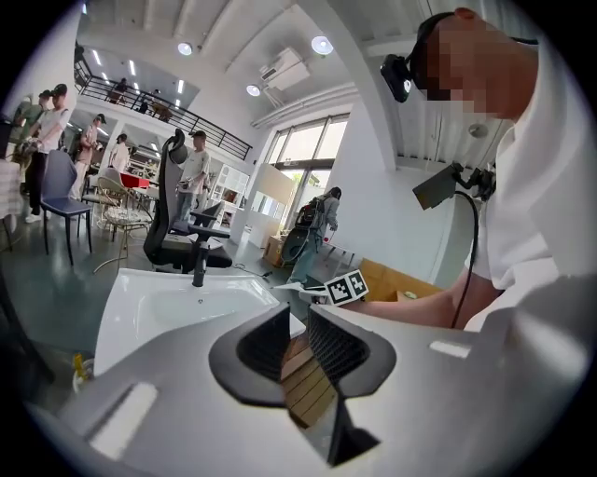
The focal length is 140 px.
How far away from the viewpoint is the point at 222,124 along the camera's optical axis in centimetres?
431.3

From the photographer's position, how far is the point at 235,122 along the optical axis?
4.62m

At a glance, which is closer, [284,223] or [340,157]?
[340,157]

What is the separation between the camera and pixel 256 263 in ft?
7.96

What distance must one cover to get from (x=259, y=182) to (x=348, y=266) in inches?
96.30

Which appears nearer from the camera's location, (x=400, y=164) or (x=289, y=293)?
(x=289, y=293)

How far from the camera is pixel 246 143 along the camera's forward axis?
5.40m

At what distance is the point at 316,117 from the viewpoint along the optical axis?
390.6 centimetres

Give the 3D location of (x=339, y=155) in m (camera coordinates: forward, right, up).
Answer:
(2.944, 0.963, 1.912)

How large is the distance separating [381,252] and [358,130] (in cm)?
279.3

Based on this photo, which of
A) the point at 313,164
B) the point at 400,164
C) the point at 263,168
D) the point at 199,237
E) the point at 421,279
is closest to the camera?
the point at 199,237

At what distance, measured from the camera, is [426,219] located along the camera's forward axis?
177.9 cm

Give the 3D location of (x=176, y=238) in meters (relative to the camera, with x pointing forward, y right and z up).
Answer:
(0.761, -0.797, -0.014)

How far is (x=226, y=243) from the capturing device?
9.289 feet

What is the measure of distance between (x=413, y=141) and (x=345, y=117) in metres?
2.76

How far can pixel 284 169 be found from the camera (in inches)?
174.14

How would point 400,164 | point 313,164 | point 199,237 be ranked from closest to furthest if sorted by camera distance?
point 199,237
point 400,164
point 313,164

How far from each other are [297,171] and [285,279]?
10.967 feet

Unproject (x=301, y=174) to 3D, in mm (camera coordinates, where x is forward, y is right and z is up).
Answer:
(3984, 119, 1857)

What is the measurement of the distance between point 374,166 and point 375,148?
44.3 centimetres

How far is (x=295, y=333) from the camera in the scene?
0.44 metres

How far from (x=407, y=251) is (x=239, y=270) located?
2.60 metres

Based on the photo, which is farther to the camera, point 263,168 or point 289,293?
point 263,168
